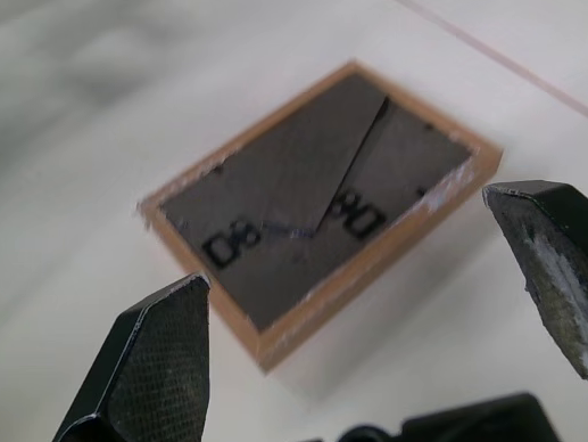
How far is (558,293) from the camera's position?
0.249ft

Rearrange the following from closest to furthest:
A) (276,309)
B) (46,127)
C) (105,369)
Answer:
(105,369) < (276,309) < (46,127)

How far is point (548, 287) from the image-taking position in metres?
0.080

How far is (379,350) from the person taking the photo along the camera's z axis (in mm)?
201

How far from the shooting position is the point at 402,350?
20.1 centimetres

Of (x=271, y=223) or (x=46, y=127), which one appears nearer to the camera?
(x=271, y=223)

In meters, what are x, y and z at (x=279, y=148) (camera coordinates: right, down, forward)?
(-0.008, -0.039, 0.242)

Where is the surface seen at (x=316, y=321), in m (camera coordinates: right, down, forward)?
(0.010, 0.046, 0.204)

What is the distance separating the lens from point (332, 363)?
0.196 metres

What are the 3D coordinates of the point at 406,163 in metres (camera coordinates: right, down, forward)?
(0.058, -0.030, 0.230)

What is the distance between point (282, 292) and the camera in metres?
0.199

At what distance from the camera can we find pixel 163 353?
0.080 m

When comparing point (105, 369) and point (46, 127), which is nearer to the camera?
point (105, 369)

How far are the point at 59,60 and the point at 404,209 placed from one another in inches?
11.82

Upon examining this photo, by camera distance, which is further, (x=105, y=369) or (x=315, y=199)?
(x=315, y=199)

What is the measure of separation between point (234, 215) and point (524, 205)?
0.159 metres

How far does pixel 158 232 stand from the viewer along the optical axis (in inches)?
8.86

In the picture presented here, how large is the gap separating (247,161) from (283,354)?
0.103 metres

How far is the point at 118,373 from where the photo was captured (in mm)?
69

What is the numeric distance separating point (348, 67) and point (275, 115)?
0.186 feet

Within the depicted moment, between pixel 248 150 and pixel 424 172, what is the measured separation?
94 mm

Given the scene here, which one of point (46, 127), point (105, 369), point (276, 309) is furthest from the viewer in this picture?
point (46, 127)

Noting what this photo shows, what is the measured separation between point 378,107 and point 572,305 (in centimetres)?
19.4
